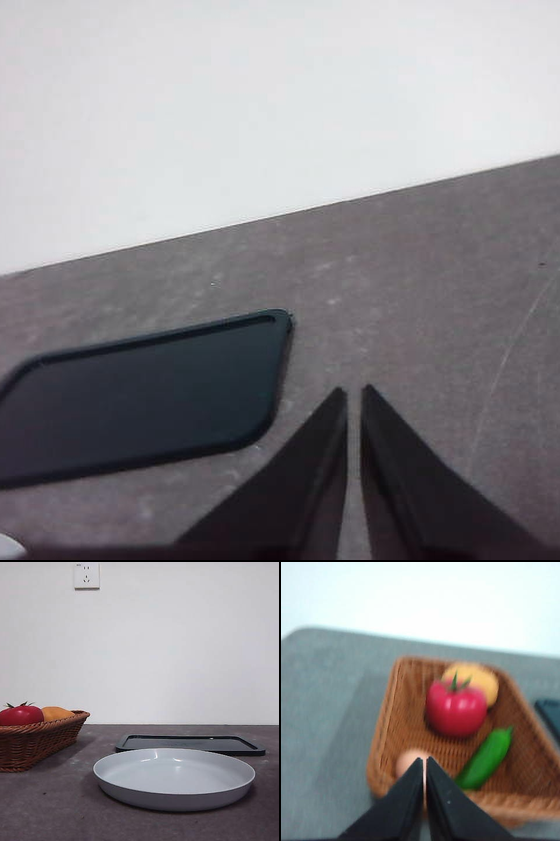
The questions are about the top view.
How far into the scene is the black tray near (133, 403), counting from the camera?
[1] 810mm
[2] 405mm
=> [2]
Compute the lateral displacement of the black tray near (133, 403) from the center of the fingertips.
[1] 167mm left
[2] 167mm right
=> [1]
